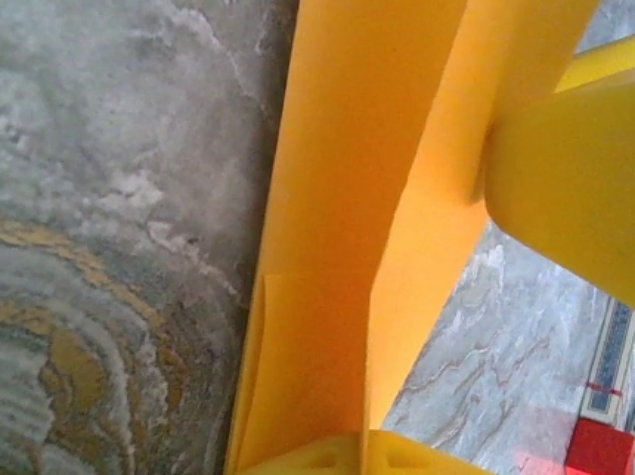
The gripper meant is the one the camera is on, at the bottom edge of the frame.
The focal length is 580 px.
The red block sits 26 cm from the gripper's fingertips.
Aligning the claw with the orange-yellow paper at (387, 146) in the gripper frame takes 0 cm right and 5 cm up.
